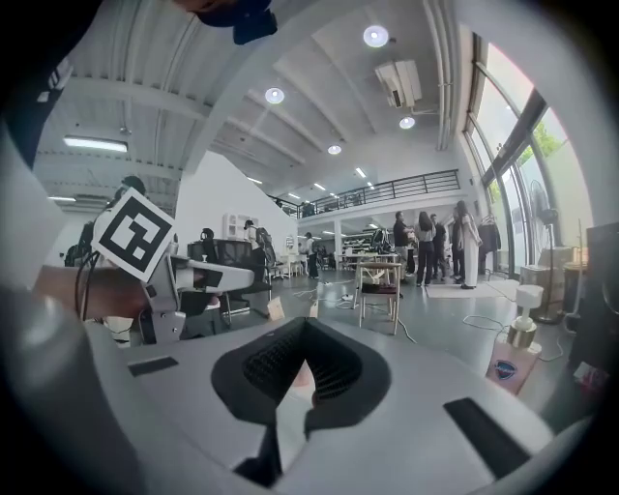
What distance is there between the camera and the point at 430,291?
7.268 feet

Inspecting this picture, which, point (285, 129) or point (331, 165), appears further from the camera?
point (331, 165)

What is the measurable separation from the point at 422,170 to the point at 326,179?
4234mm

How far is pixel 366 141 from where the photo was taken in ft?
17.50

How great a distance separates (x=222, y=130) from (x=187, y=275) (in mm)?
7348

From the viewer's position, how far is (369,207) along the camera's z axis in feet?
17.76

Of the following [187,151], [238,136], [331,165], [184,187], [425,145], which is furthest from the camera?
[331,165]

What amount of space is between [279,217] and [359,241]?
11.032 ft

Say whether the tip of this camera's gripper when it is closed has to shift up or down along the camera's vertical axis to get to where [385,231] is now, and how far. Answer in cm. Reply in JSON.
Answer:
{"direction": "up", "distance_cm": 26.0}

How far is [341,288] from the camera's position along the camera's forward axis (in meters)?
3.08

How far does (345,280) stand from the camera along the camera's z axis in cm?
389.9

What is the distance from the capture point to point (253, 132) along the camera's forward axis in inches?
196.66

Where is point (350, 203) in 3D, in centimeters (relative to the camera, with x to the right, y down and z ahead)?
(188.8, -191.1, 640.2)

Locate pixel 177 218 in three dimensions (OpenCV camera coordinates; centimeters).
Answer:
(-253.1, -52.4, 222.0)

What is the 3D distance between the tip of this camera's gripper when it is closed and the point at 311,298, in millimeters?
2564

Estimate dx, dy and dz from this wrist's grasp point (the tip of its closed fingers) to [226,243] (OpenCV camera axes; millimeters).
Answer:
(-1098, -81, 1700)

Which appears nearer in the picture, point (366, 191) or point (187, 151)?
point (187, 151)

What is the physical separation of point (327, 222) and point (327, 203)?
111.2 cm

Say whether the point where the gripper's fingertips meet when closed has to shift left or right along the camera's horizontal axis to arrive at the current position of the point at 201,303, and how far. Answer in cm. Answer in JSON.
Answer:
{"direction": "left", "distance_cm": 14.0}

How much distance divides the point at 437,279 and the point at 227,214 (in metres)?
5.63

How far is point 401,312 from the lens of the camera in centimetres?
160.8

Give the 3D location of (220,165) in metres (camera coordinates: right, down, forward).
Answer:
(-2.461, -2.195, 3.373)

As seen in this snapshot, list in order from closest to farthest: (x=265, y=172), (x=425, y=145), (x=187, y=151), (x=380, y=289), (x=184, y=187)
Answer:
(x=380, y=289) → (x=187, y=151) → (x=184, y=187) → (x=425, y=145) → (x=265, y=172)

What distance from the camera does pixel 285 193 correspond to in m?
8.32

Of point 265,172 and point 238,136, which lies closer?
point 238,136

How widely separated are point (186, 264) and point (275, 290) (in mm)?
3239

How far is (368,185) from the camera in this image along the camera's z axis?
572.4cm
